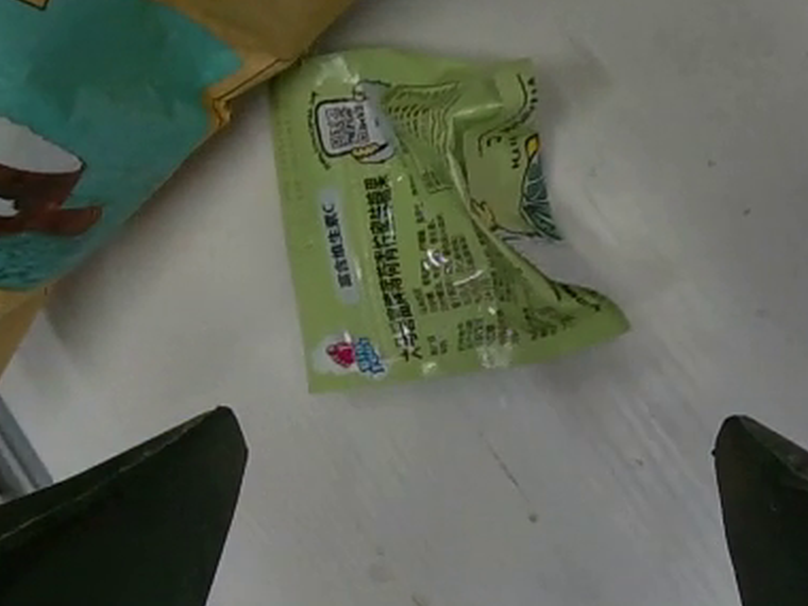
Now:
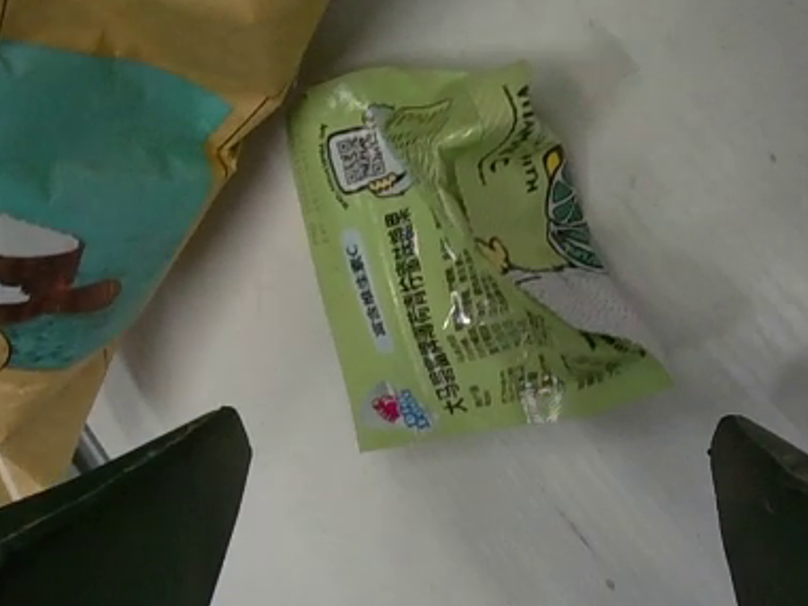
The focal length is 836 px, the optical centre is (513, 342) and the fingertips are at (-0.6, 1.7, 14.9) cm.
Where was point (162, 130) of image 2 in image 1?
[172, 74]
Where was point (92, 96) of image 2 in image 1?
[125, 31]
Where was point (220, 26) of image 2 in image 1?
out of view
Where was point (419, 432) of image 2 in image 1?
[372, 377]
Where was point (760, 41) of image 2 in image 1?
[709, 71]
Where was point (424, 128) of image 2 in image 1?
[433, 102]
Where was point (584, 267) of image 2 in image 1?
[547, 238]
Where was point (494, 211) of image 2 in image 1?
[486, 179]
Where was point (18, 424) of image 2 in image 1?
out of view
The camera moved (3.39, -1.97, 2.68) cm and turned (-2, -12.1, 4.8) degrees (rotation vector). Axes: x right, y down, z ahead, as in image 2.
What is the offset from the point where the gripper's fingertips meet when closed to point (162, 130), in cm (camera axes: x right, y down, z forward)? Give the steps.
Match in image 1: (172, 74)
Lens distortion: small
Without the rotation = (172, 74) rotated by (2, 12.1, -4.8) degrees = (341, 80)
Disparity in x = 341 - 162 = 179 px
Pixels from centre = 341 - 513 = -172 px
Depth = (focal length · move right - pixels from centre · move ahead) / disparity = (836 · 3.39 - (-172) · 2.68) / 179 = (2834.04 - (-460.96)) / 179 = 3295 / 179 = 18.4 cm
Right of the camera = (x - centre x) · depth / focal length = (162 - 513) · 18.4 / 836 = -7.7 cm
Down from the camera = (y - centre y) · depth / focal length = (130 - 342) · 18.4 / 836 = -4.7 cm
From the fingertips = (right, down, depth) - fingertips = (-7.7, -4.7, 18.4) - (-0.6, 1.7, 14.9) = (-7.1, -6.4, 3.5) cm
Would the fingertips close on that exact spot? no
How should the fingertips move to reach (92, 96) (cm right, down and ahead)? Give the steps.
Match in image 1: (125, 31)
Lens distortion: small
Without the rotation = (125, 31) rotated by (2, 12.1, -4.8) degrees = (296, 46)
Disparity in x = 296 - 92 = 204 px
Pixels from centre = 296 - 513 = -217 px
Depth = (focal length · move right - pixels from centre · move ahead) / disparity = (836 · 3.39 - (-217) · 2.68) / 204 = (2834.04 - (-581.56)) / 204 = 3415.6 / 204 = 16.7 cm
Right of the camera = (x - centre x) · depth / focal length = (92 - 513) · 16.7 / 836 = -8.4 cm
Down from the camera = (y - centre y) · depth / focal length = (96 - 342) · 16.7 / 836 = -4.9 cm
From the fingertips = (right, down, depth) - fingertips = (-8.4, -4.9, 16.7) - (-0.6, 1.7, 14.9) = (-7.8, -6.6, 1.8) cm
Would the fingertips close on that exact spot? no
